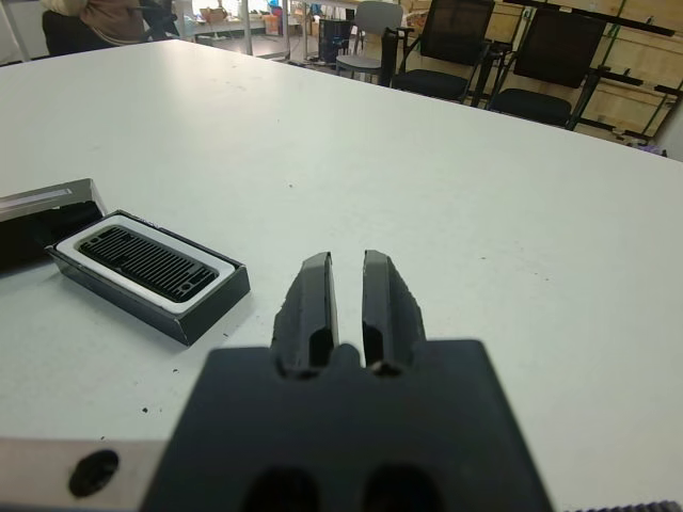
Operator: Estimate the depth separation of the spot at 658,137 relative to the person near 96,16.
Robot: 16.7 inches
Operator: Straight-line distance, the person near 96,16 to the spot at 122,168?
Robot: 90.8 inches
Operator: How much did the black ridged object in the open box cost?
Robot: I can't tell its price from the photo.
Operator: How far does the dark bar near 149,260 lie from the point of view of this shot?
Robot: 7.1 inches
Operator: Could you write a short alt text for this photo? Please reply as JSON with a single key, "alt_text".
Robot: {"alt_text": "A dark two-fingered gripper over a white table, with an open box holding a black ridged object to the left and empty chairs in the background."}
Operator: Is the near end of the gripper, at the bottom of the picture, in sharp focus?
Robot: No, the part of the gripper closest to the camera looks blurry.
